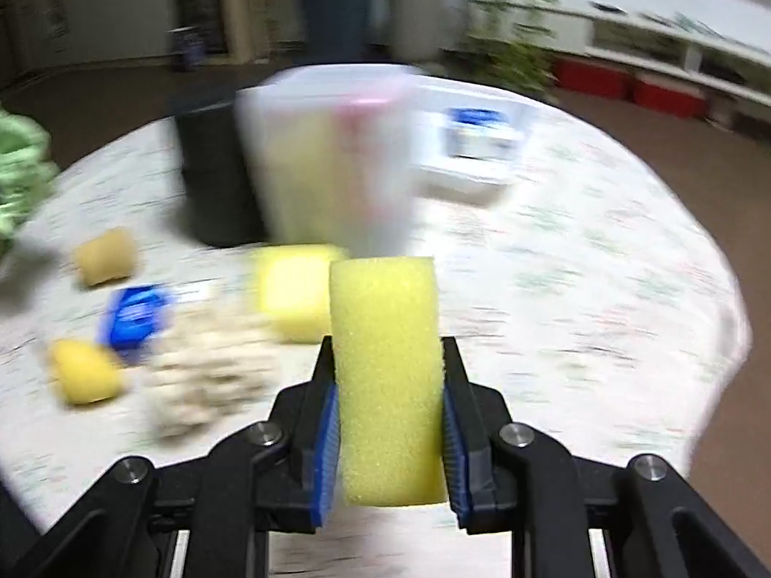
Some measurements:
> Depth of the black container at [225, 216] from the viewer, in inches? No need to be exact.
13 inches from the camera.
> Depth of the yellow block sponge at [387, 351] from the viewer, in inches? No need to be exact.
4 inches from the camera.
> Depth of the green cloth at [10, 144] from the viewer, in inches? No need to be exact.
10 inches from the camera.
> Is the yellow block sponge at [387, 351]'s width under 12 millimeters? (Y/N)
N
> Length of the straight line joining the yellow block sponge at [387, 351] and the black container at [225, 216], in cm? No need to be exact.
That's roughly 25 centimeters.
